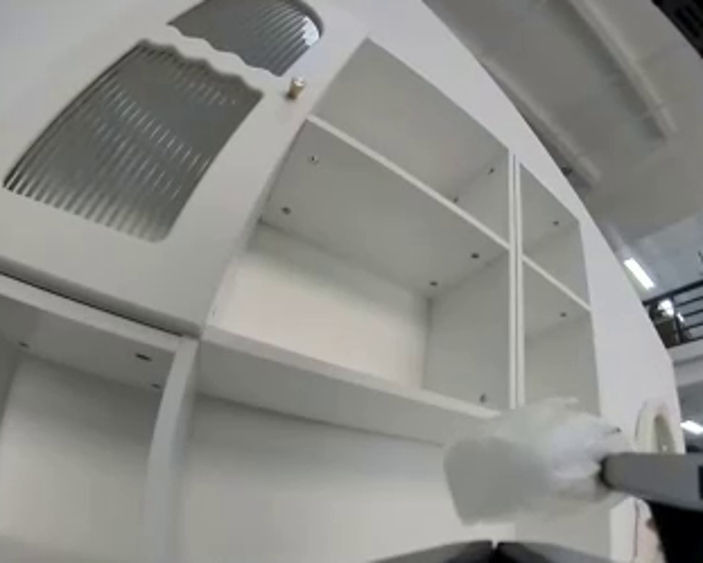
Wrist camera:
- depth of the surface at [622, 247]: 4559 millimeters.
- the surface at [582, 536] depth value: 430 millimeters.
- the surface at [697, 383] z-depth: 2323 millimeters.
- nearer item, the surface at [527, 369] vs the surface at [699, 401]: The surface at [527, 369].
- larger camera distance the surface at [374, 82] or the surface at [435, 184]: The surface at [435, 184].
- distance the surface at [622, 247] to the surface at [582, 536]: 5847 millimeters.
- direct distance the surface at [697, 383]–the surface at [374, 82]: 4228 millimeters.
